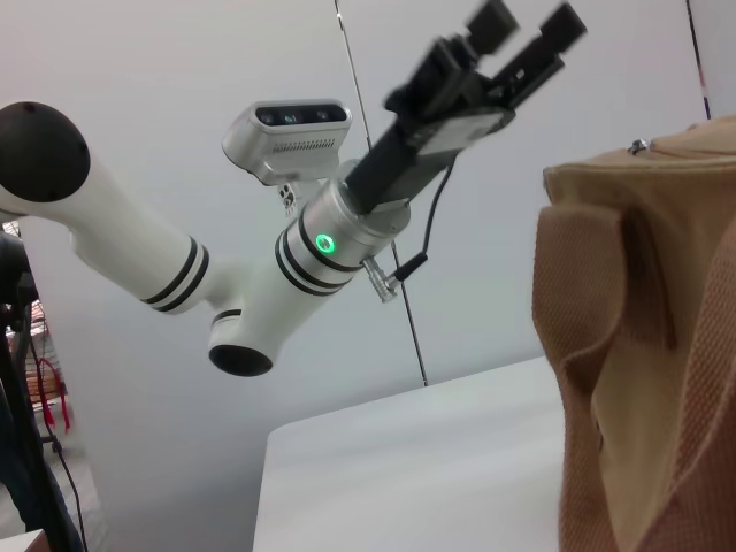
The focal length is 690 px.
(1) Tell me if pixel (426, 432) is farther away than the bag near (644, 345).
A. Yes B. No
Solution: A
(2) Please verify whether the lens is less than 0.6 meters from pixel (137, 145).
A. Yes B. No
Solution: B
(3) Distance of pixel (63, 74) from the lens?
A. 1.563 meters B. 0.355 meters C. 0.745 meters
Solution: C
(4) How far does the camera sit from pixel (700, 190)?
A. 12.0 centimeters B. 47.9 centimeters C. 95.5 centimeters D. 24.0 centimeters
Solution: D
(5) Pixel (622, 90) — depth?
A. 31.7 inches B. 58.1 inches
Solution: A
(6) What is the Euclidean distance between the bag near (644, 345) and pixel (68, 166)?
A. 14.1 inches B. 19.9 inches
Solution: A
